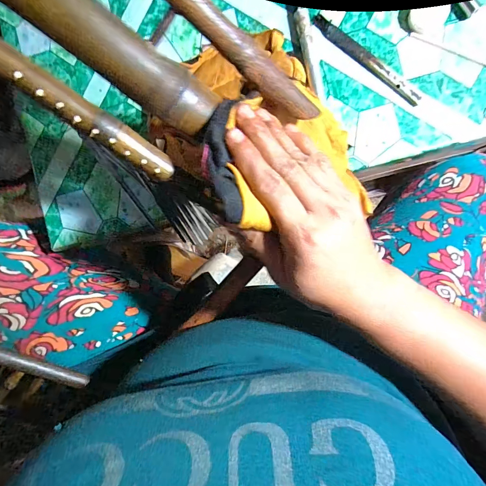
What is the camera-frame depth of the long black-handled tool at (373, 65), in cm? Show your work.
Edges: (313, 18), (418, 100)
Physical span across the view ≈ 12.8 cm
Span in pixels = √((418 − 313)² + (100 − 18)²) = 133 px
Focal length ≈ 330 px
Distance from the camera = focal length × physical span ÷ span in pixels = 330 × 12.8 ÷ 133 = 31.8 cm
